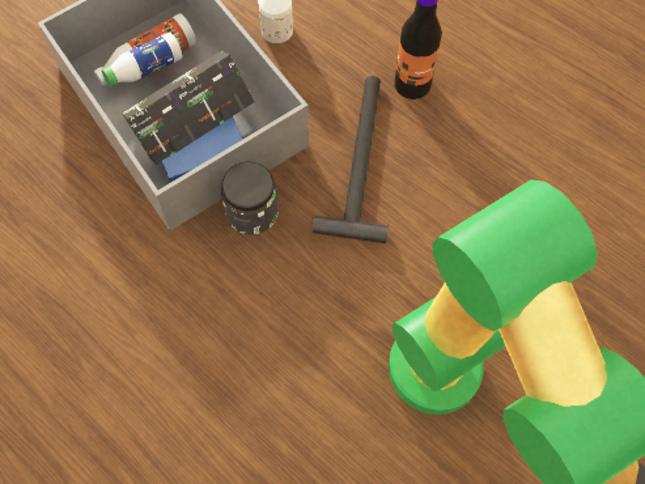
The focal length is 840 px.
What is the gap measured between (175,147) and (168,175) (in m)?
0.048

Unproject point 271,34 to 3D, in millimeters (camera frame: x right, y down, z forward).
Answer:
(-86, -350, 1397)

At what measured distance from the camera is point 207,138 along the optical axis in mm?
1292

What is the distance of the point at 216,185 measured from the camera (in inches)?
49.17

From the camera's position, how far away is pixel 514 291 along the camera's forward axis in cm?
71.6

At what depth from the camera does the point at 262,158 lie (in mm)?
1273

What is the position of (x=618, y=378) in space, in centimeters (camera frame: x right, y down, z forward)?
(25.3, 11.6, 75.3)

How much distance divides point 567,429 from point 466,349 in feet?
0.766

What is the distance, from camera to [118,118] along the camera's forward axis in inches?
53.26

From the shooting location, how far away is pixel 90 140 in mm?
1339

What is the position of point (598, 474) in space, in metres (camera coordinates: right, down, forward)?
(0.230, 0.194, 0.739)

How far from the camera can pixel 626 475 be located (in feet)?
2.579

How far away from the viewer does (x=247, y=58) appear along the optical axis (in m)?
1.328

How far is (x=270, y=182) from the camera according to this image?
47.36 inches
